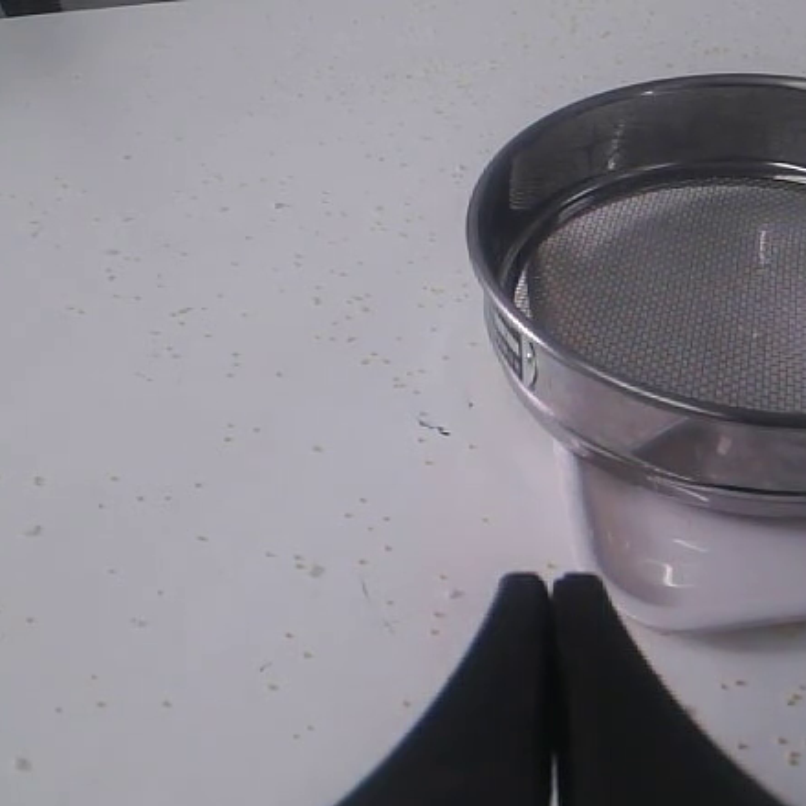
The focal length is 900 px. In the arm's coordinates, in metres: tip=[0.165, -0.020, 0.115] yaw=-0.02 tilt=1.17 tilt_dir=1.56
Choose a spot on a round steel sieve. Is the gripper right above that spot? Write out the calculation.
Round steel sieve: at (781, 294)
Going straight down, the gripper lands: below the image
Gap right in the image ~ 0.091 m
Gap up in the image ~ 0.217 m
Image right, in the arm's axes = (cos(yaw), sin(yaw)) = (cos(-0.02), sin(-0.02)) = (1.000, -0.020)
Image up, in the arm's axes = (-sin(yaw), cos(yaw)) = (0.020, 1.000)
Move = gap right * image right + gap up * image up = 0.091 * (1.000, -0.020) + 0.217 * (0.020, 1.000) = (0.095, 0.215) m
New position = tip + move = (0.165, -0.020) + (0.095, 0.215) = (0.260, 0.195) m
Distance to move = sqrt(0.095**2 + 0.215**2) = 0.235 m
Lined up (within 0.02 m)? 0.235 >= 0.02, so no
